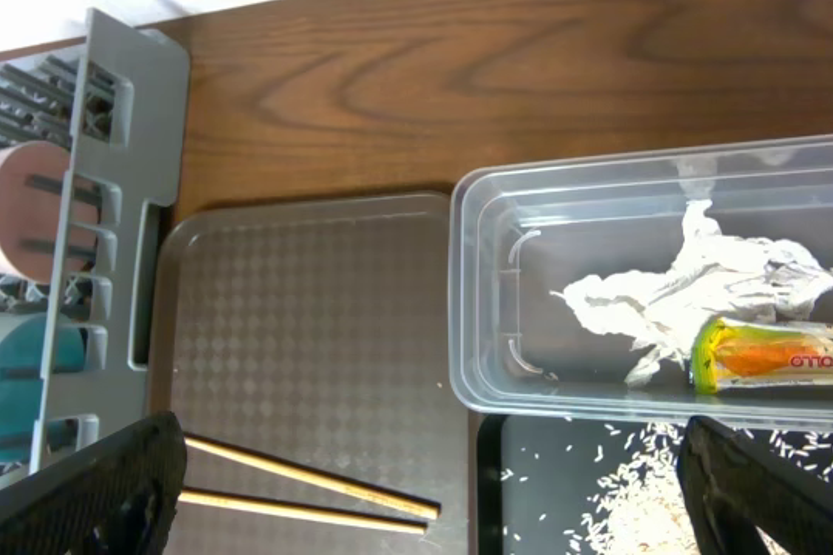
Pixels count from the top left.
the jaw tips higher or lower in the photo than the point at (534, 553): higher
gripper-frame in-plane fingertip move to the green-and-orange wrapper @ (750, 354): right by 7.3 inches and down by 3.5 inches
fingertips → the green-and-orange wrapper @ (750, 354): 10.5 inches
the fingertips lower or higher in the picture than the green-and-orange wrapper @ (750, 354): lower
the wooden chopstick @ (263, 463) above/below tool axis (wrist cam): down by 9.3 inches
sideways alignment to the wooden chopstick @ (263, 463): left by 5.2 inches
